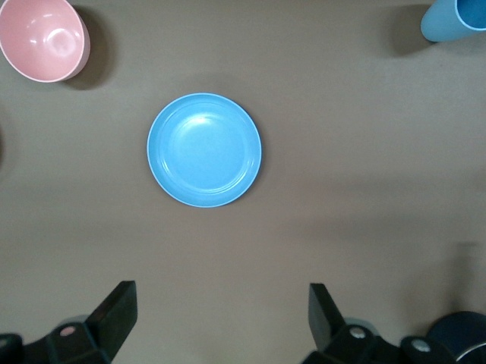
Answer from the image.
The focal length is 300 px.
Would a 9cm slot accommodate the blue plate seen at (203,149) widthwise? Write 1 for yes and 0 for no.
0
